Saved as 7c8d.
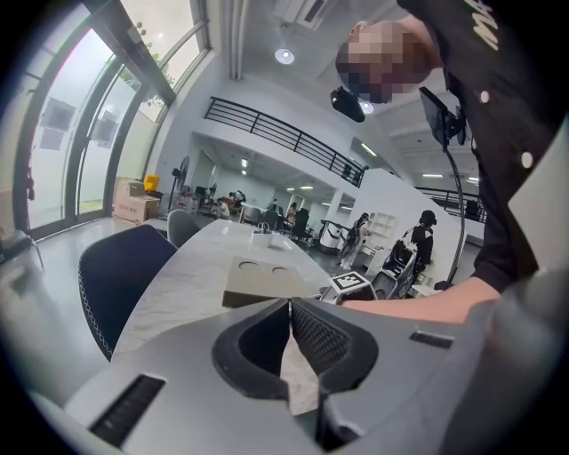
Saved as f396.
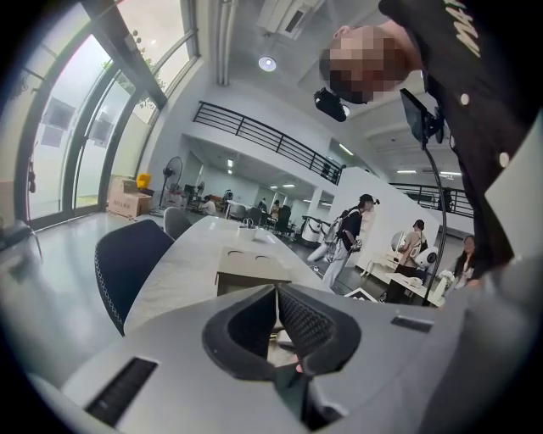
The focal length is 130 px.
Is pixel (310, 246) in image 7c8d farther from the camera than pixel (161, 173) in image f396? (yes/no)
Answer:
Yes.
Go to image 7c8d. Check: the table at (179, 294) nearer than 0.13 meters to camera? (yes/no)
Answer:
No.
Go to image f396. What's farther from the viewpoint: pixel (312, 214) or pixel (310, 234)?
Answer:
Pixel (312, 214).
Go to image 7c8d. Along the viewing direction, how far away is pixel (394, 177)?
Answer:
3.62 meters.
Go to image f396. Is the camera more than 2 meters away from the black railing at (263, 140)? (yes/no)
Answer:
Yes.
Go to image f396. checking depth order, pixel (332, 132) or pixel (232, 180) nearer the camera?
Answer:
Pixel (332, 132).
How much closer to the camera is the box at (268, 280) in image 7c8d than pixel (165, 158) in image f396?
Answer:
2.35 meters.
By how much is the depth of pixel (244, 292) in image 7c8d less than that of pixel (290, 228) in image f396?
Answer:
3.99 meters.
